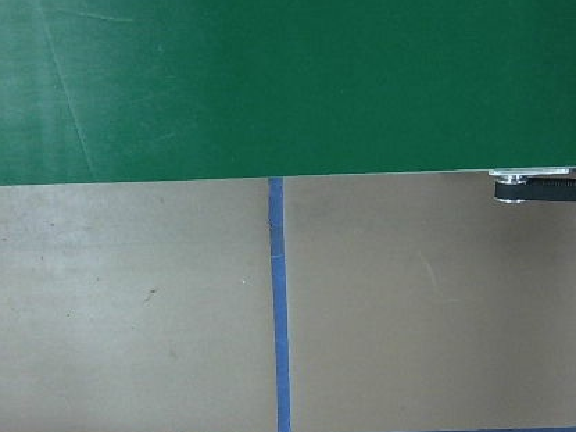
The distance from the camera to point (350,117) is 37.1 centimetres.
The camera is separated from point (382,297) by 47.6 centimetres.
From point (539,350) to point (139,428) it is 31.6 centimetres.
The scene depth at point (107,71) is 36.8 centimetres.
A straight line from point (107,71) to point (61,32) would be 3.2 centimetres long.
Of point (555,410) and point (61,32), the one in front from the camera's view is point (61,32).
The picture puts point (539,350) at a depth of 48.4 centimetres.
